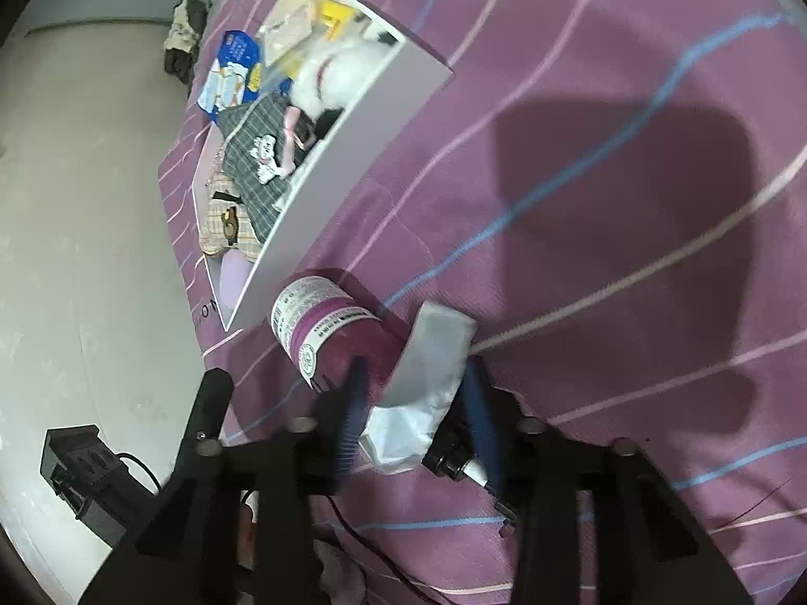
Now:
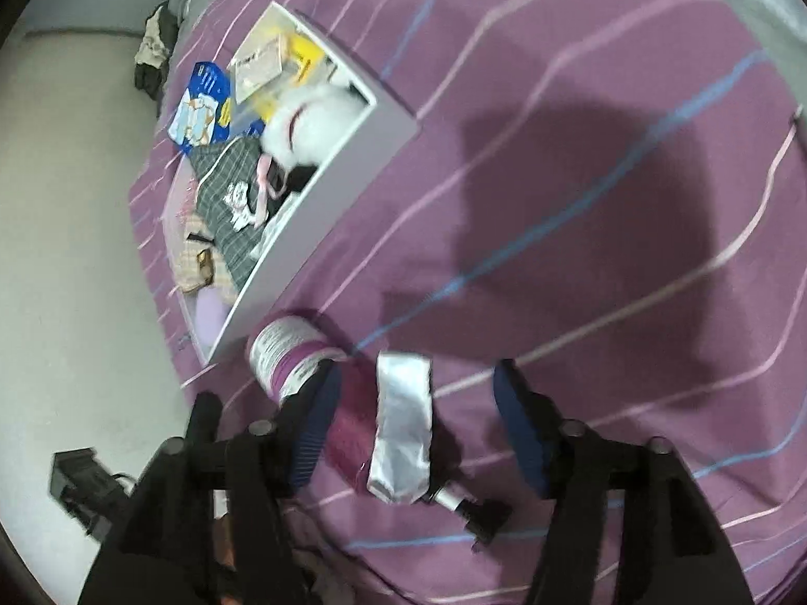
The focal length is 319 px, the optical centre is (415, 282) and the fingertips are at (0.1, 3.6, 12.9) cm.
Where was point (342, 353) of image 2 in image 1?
[368, 312]
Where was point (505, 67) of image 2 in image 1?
[533, 7]
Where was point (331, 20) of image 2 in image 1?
out of view
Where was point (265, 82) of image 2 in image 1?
[295, 43]
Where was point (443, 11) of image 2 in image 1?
out of view
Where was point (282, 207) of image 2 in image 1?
[308, 155]
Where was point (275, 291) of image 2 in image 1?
[301, 249]
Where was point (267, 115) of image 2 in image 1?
[296, 72]
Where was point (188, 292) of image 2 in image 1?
[212, 255]
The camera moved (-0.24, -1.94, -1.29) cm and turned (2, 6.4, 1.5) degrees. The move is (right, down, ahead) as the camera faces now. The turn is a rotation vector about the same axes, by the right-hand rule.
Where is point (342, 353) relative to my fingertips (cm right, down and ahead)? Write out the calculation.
Match in image 1: (368, 312)
Lens distortion: too large to triangulate
Depth by eye ≈ 17.9 cm
Right of the camera ≈ -4.2 cm
Down from the camera ≈ 4.2 cm
Offset = (right, down, depth) − fingertips = (-4.2, 4.2, 17.9) − (0.1, 3.6, 12.9) = (-4.3, 0.6, 5.0) cm
Is that point where the fingertips would close? no
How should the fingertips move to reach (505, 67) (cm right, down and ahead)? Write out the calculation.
Match in image 1: (533, 7)
Lens distortion: too large to triangulate
Depth by eye ≈ 10.9 cm
Right of the camera ≈ 3.8 cm
Down from the camera ≈ -9.1 cm
Offset = (right, down, depth) − fingertips = (3.8, -9.1, 10.9) − (0.1, 3.6, 12.9) = (3.7, -12.7, -2.0) cm
Is that point where the fingertips would close? no
